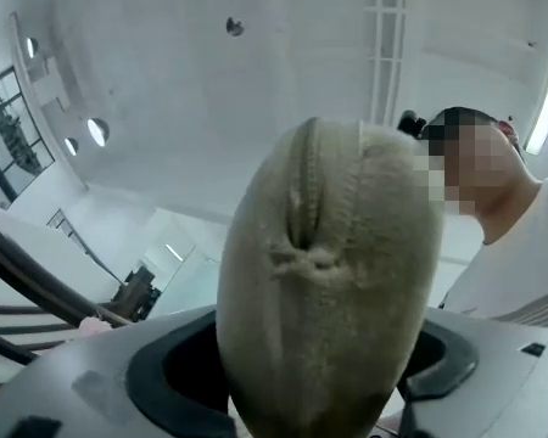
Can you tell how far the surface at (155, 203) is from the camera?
279 cm.
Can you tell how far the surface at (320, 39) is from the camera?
144 cm.
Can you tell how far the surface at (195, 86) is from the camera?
250 cm.
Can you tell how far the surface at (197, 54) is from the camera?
209 cm.
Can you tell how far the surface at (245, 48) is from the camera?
184 cm.
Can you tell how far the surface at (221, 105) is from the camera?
258 cm.
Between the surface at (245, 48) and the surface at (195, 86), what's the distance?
109 cm.
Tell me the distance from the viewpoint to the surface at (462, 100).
106 cm.
